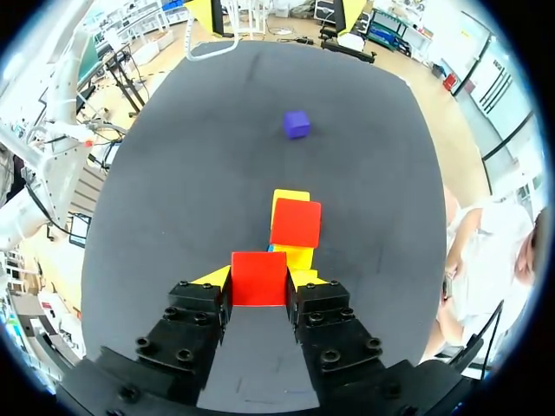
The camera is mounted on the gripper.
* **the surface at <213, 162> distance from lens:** 0.259 metres
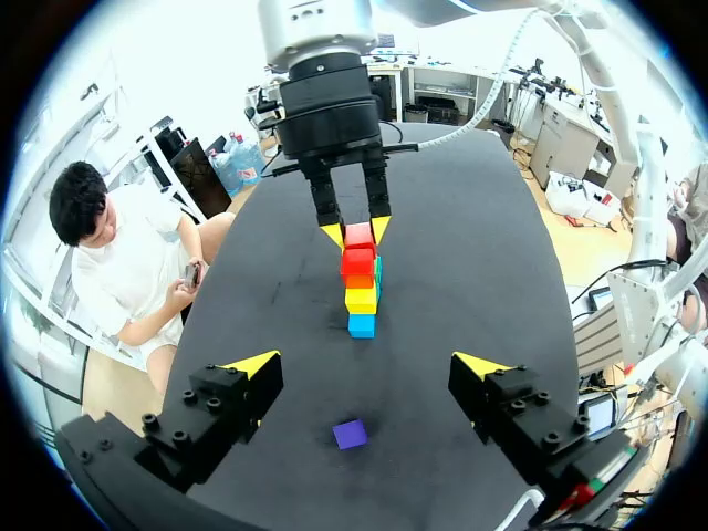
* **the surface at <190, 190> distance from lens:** 1.328 metres
